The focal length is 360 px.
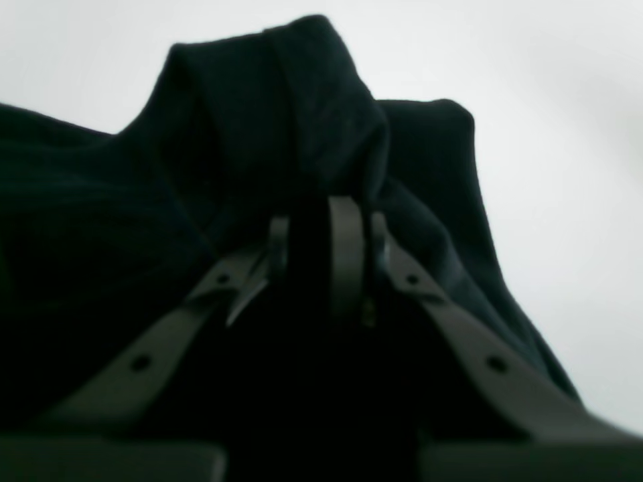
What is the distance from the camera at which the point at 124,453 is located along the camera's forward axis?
1.58 inches

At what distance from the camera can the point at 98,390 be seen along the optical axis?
0.057 metres

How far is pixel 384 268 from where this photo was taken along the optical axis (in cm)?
9.1

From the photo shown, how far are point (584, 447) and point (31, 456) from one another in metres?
0.063

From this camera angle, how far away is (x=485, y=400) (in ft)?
0.185

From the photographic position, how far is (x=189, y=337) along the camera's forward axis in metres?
0.069

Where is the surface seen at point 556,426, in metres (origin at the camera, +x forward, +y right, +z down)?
(0.050, 0.033, 0.026)

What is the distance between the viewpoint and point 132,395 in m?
0.056

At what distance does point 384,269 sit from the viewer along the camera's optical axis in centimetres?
9.1

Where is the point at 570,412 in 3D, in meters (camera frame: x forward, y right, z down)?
(0.053, 0.037, 0.026)

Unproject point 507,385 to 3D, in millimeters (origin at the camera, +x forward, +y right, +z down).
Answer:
(58, 30, 23)

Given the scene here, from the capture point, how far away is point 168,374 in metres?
0.060

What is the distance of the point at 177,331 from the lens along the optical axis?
2.78 inches
